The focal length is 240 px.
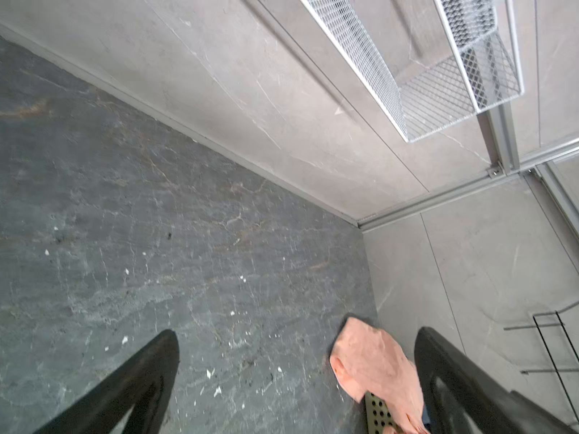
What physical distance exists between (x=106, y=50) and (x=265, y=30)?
21.5cm

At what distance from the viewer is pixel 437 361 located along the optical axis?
3.16 inches

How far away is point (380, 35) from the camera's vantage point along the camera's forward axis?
31.6 cm

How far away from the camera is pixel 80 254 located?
27.1 cm

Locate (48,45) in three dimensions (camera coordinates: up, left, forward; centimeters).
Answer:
(20.9, 31.3, 31.7)

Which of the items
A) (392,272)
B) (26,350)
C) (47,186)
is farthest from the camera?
(392,272)

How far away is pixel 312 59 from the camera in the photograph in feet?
1.13

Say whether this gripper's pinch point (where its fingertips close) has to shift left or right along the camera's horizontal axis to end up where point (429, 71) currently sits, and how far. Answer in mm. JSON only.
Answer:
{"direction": "right", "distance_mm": 202}

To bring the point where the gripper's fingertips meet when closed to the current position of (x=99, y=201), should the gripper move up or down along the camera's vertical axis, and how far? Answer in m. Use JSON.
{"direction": "up", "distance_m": 0.065}

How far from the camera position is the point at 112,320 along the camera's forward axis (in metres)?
0.27

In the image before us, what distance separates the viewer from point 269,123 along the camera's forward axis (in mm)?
448

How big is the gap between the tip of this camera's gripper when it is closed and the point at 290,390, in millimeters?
380

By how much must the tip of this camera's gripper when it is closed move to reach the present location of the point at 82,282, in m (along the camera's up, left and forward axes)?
(-0.017, 0.219, 0.169)

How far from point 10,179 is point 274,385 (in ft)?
1.32

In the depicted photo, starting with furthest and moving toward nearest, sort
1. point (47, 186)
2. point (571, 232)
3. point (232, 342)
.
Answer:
point (571, 232) → point (232, 342) → point (47, 186)

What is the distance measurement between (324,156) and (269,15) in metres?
0.28

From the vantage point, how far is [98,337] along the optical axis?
0.858 ft

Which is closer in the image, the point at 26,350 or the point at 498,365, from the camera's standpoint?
the point at 26,350

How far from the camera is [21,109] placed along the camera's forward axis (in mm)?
271

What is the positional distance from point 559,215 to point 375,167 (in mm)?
414

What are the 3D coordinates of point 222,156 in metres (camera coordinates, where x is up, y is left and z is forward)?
(0.107, 0.126, 0.459)

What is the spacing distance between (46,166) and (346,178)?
53.7 centimetres

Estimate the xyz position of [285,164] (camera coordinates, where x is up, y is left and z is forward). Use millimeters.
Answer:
(114, 8, 550)

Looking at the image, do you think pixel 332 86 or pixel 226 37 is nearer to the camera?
pixel 226 37

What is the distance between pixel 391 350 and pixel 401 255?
28.6 centimetres

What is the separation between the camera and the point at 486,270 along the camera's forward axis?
594mm

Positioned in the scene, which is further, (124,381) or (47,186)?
(47,186)
